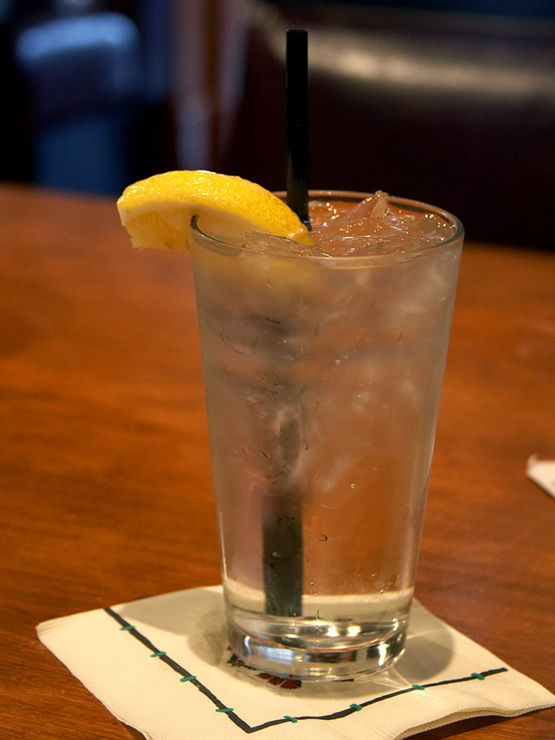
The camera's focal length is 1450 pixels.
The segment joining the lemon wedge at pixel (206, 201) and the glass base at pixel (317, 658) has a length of 154 mm.
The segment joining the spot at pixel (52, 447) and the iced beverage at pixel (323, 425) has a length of 206 mm.
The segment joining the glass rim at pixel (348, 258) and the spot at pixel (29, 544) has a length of 189 mm.
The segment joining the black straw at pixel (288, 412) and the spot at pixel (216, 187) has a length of 76 mm.
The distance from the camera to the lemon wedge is 466 mm.
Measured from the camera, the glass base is 476 mm away.
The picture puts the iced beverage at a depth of 461 mm.
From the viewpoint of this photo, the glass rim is 443 mm away.
